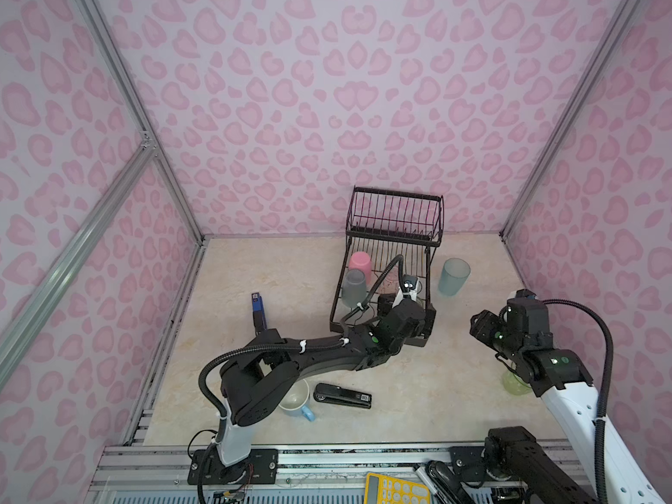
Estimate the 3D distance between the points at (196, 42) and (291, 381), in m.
0.826
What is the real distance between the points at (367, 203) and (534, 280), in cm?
64.2
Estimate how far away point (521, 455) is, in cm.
60.9
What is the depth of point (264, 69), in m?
0.838
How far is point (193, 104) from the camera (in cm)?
89.2
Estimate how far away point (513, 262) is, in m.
1.199
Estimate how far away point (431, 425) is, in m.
0.809
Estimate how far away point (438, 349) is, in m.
0.938
